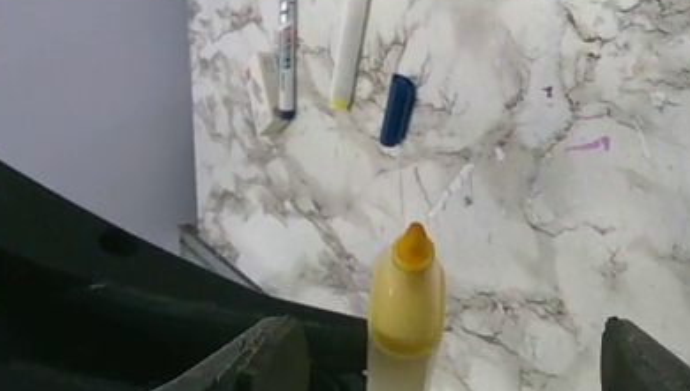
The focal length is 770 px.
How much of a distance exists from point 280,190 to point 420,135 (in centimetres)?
21.0

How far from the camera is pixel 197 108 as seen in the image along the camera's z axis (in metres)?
0.78

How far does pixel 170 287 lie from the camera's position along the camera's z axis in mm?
196

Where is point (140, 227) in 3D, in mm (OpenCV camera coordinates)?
(-209, 35, 853)

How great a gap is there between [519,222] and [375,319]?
0.23 metres

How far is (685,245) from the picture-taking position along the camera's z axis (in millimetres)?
272

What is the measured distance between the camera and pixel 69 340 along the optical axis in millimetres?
207

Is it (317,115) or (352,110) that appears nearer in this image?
(352,110)

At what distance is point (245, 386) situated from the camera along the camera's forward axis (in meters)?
0.11

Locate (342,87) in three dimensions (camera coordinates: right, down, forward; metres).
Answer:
(0.001, -0.066, 0.489)

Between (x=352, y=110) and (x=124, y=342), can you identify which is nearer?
(x=124, y=342)

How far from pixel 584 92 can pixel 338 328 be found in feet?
0.57

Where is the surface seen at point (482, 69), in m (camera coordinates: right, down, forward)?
(0.068, -0.061, 0.372)

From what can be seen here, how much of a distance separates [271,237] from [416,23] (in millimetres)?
275

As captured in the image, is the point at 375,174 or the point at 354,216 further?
the point at 354,216

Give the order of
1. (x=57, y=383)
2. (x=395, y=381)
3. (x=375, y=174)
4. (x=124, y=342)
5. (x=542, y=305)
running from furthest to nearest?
(x=375, y=174) → (x=542, y=305) → (x=124, y=342) → (x=57, y=383) → (x=395, y=381)

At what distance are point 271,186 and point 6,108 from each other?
0.975 ft

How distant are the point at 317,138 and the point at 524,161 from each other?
0.22m

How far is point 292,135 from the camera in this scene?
58.6 cm

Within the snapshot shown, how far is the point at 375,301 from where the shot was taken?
0.14m

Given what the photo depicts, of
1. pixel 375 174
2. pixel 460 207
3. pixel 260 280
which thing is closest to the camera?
pixel 460 207

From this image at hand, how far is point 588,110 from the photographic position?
31.0 centimetres

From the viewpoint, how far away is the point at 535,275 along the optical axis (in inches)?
13.88
